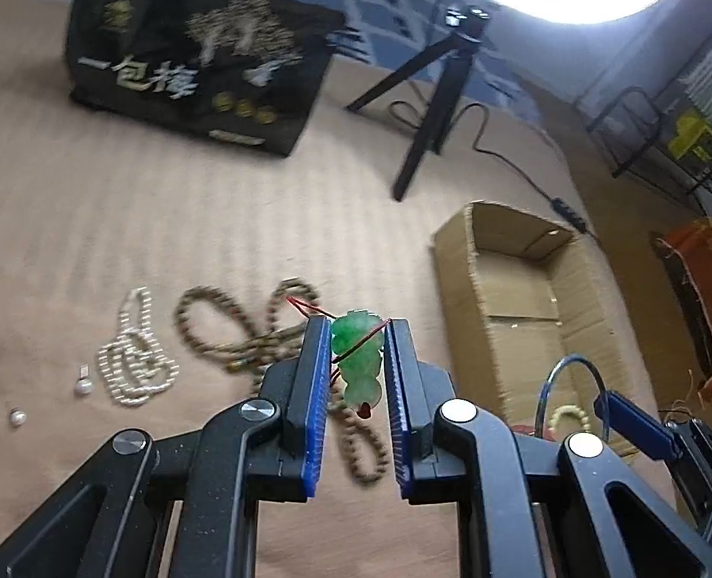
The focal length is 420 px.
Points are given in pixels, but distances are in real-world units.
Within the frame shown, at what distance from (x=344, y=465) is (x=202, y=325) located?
0.135 metres

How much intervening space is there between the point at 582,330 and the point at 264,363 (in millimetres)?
321

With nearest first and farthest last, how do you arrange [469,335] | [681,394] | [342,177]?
1. [469,335]
2. [342,177]
3. [681,394]

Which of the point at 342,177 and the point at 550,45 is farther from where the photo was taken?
the point at 550,45

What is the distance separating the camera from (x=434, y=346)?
348 millimetres

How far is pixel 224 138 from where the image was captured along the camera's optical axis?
34.2 cm

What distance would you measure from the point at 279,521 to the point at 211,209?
9.33 inches

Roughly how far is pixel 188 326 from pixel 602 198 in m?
1.673

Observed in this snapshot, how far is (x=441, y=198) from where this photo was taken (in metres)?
0.448

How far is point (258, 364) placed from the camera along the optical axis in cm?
27.6

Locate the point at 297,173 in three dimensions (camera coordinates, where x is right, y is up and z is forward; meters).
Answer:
(-0.055, 0.107, 0.375)

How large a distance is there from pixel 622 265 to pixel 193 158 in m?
1.443

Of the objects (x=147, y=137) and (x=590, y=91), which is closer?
(x=147, y=137)

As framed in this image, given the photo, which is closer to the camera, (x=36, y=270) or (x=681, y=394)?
(x=36, y=270)

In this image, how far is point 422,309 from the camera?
36.1 cm

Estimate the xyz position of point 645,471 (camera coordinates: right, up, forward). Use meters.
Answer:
(0.348, -0.240, 0.387)

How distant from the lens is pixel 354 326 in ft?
0.416

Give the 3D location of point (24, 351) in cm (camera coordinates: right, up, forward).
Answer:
(-21.1, -5.0, 20.4)

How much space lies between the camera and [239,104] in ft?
1.041

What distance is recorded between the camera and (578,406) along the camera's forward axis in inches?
14.43

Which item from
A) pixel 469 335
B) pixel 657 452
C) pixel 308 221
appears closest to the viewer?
pixel 657 452

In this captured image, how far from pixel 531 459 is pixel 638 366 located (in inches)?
21.43

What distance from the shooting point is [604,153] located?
174.1cm
